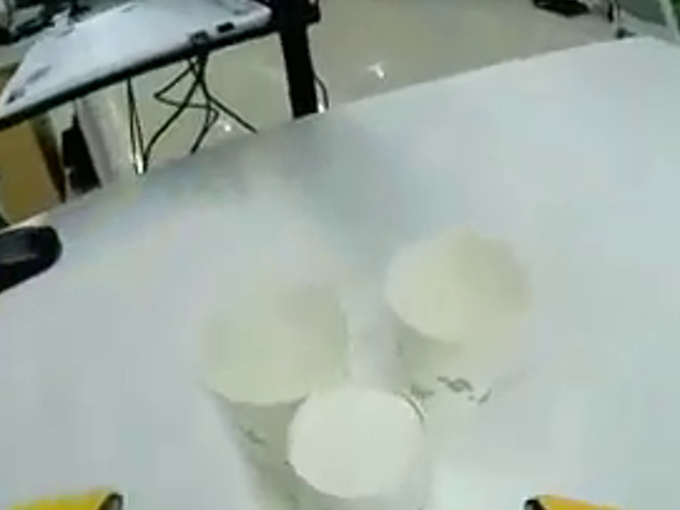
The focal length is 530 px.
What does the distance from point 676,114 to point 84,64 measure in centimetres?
70.3

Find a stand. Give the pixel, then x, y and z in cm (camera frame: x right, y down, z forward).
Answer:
[129,43], at (-20.1, -20.3, 44.9)

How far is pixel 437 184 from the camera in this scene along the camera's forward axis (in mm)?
475

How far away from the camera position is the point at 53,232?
445 mm

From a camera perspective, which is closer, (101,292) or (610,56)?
(101,292)

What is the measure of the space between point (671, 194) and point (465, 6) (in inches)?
153.18

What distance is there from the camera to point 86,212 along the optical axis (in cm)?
49.8

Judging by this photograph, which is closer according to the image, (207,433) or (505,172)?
(207,433)

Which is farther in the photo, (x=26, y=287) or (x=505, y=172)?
(x=505, y=172)

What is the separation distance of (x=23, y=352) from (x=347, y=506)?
0.971 ft

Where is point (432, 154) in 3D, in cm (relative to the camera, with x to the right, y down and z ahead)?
(9.4, -10.0, 51.8)

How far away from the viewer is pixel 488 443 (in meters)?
0.266

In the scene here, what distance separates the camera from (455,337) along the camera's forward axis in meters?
0.230

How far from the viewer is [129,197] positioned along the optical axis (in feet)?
1.671

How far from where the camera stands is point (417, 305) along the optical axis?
24.4 centimetres

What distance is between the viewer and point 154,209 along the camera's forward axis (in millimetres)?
484

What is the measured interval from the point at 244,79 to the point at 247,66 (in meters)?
0.241

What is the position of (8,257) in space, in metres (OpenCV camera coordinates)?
(-0.299, 0.004, 0.410)
